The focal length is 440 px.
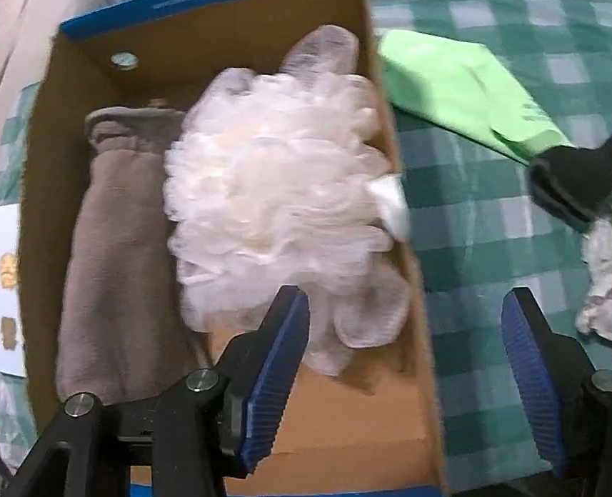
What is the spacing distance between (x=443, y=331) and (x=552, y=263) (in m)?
0.093

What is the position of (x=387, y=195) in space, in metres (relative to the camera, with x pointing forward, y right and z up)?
(0.169, 0.032, 0.021)

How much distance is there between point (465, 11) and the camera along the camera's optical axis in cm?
31.4

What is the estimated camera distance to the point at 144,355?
264mm

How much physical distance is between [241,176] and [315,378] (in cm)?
15.9

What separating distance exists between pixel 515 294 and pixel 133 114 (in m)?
0.246

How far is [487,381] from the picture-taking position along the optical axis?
0.275 metres

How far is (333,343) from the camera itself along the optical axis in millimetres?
249

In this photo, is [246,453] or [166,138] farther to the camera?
[166,138]

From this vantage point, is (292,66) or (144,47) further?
(144,47)

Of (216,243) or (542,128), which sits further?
(542,128)

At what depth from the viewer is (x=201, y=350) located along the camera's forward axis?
1.003ft

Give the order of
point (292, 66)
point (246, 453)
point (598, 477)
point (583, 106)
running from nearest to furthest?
point (598, 477) < point (246, 453) < point (292, 66) < point (583, 106)

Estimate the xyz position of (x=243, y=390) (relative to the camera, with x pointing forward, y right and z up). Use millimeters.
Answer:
(83, -13, -28)

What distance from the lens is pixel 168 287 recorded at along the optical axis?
27.4cm

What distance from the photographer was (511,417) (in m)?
0.267

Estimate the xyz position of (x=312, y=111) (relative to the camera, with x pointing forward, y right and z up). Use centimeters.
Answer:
(20.7, 0.2, 6.6)

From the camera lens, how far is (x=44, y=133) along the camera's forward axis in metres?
0.255

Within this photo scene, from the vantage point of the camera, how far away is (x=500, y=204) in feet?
0.952

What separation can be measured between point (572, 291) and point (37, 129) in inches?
15.22

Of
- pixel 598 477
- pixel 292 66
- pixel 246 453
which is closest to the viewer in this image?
pixel 598 477

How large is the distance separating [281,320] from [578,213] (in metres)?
0.247

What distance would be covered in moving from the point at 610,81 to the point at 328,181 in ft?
0.916
